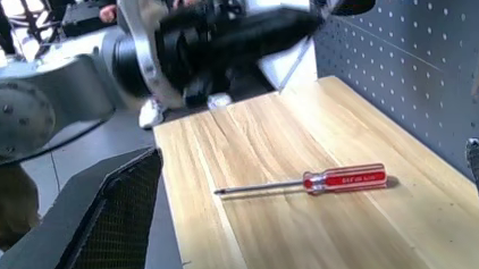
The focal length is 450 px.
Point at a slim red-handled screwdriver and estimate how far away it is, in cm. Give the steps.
Location: (354, 177)
Edges: (215, 193), (386, 175)
Apparent size = sqrt((386 - 215)^2 + (193 - 175)^2) = 172 px
Real size: about 18.3 cm
Distance = focal length * real size / apparent size = 450 * 18.3 / 172 = 47.9 cm
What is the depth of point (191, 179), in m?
0.531
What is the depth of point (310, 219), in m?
0.436
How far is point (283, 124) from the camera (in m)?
0.611
